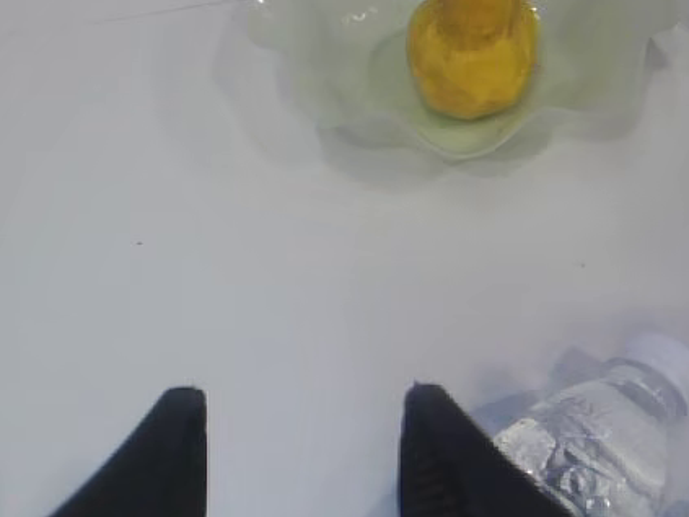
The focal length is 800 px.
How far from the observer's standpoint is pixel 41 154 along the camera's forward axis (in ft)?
1.456

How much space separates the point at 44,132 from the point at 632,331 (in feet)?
1.083

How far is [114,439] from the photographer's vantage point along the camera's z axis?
345 millimetres

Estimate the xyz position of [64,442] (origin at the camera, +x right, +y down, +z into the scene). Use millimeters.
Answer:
(-122, 80, 344)

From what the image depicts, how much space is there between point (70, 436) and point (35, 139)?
0.620 feet

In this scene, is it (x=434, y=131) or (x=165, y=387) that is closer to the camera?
(x=165, y=387)

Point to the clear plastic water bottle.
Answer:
(566, 488)

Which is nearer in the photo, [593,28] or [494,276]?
[494,276]

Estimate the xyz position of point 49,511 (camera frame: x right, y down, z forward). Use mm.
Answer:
(-122, 104, 328)

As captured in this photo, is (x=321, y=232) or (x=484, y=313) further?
(x=321, y=232)

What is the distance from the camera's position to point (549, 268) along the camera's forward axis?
0.390 metres

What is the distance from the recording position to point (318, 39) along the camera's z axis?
18.17 inches

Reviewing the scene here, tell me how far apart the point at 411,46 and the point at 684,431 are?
0.744 ft

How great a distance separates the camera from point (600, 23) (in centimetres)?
44.6

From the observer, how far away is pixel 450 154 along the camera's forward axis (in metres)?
0.425

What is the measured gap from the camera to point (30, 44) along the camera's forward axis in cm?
49.9

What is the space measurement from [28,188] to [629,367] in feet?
1.029

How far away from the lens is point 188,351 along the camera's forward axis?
0.368 meters
